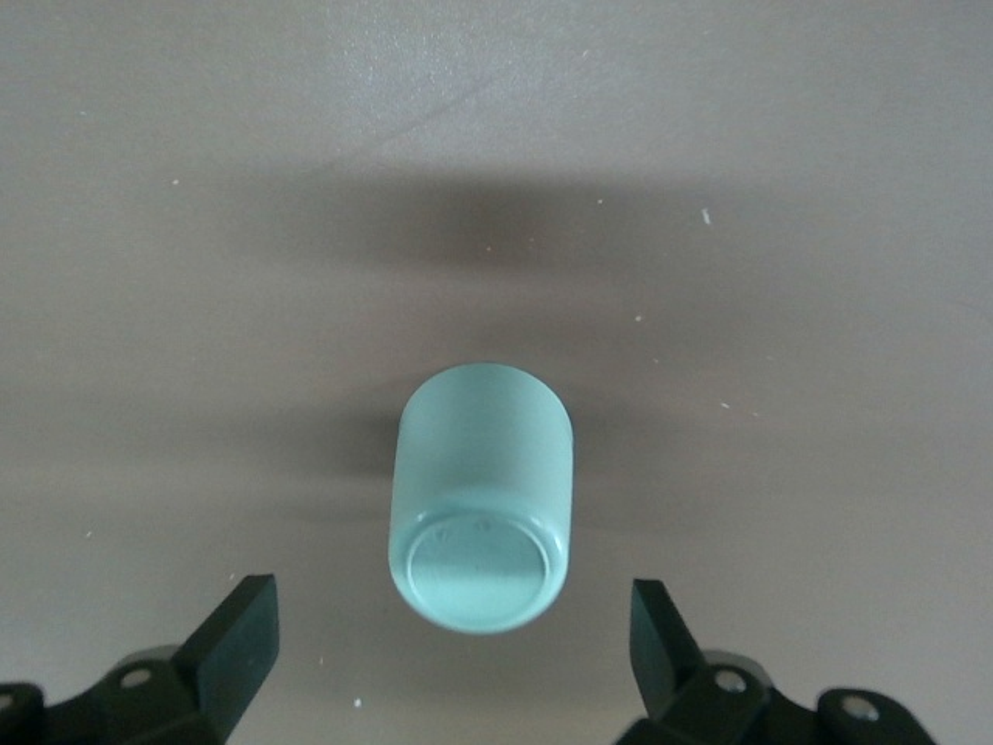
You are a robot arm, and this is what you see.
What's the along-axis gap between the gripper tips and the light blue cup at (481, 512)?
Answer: 1.4 cm
